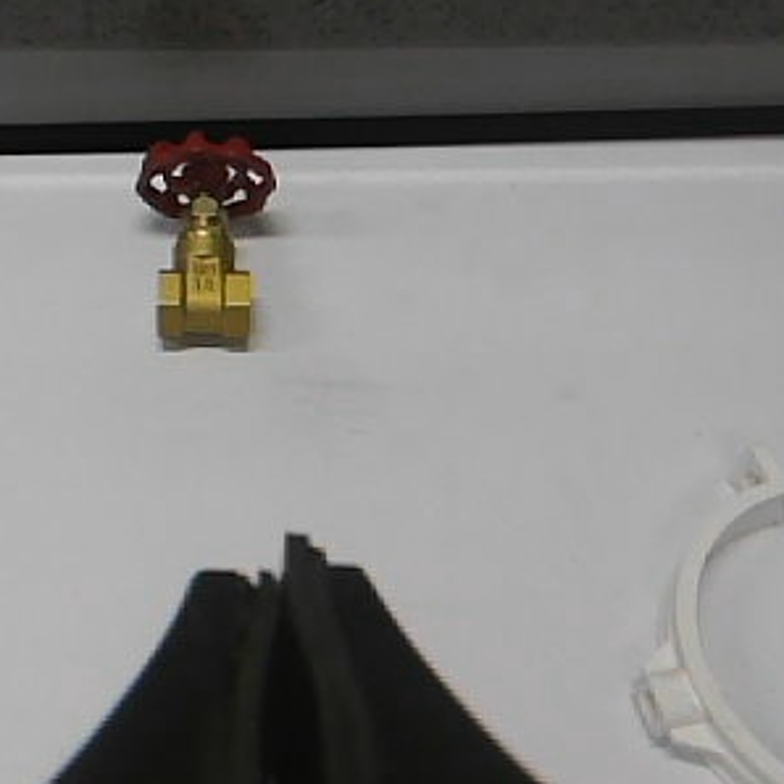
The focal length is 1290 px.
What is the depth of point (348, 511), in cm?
42.3
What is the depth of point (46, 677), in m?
0.382
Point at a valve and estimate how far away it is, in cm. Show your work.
Pixel: (198, 180)
Edges: (206, 138), (206, 343)
Apparent size = 343 - 138 = 205 px
True size: about 7.4 cm
Depth = focal length * true size / apparent size = 1290 * 7.4 / 205 = 46.6 cm
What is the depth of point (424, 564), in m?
0.411
